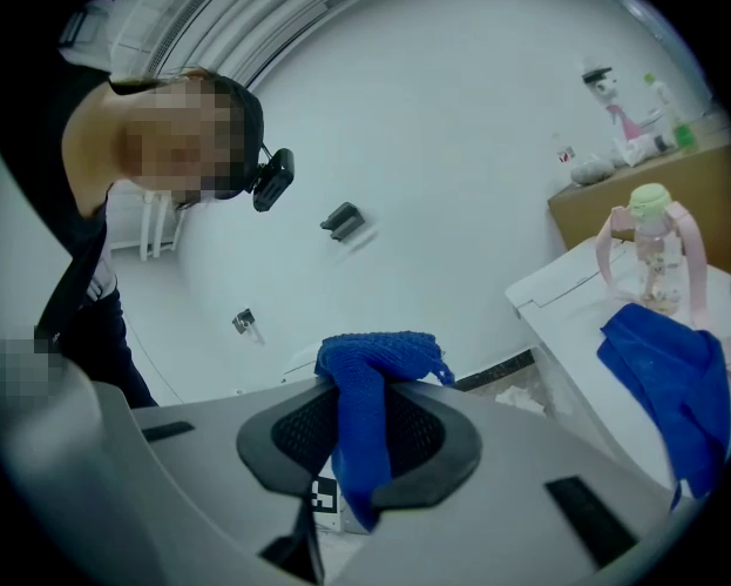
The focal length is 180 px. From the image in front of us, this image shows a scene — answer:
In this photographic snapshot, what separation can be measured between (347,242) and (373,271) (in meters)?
0.196

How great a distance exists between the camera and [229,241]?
3.938ft

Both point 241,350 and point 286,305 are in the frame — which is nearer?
point 286,305

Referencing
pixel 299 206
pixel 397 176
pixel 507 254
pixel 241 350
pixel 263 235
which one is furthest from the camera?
pixel 241 350

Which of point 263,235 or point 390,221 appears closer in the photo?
point 390,221

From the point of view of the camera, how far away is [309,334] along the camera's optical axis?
1.099 metres

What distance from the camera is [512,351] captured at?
27.81 inches

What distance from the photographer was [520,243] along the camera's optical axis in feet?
1.931

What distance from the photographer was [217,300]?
147.3 centimetres

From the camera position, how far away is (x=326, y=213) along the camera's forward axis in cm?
85.5

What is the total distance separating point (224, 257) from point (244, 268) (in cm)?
32.2

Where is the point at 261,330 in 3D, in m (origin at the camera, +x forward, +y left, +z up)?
(1.289, 0.838, -0.305)

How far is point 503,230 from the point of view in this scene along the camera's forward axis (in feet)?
1.977

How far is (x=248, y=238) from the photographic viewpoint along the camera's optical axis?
1.109 meters

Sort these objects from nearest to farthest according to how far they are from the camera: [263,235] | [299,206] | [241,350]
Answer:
[299,206], [263,235], [241,350]

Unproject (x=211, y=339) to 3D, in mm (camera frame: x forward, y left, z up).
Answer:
(1732, 1882, -586)

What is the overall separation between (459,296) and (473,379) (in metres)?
0.473

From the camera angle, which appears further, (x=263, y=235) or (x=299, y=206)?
(x=263, y=235)

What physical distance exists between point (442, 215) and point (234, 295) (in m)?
1.641

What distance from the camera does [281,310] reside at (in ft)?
3.748

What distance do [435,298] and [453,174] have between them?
55.0 centimetres

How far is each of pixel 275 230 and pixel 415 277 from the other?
882 mm

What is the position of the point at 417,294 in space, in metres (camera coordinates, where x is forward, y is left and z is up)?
(0.802, -0.239, -0.006)
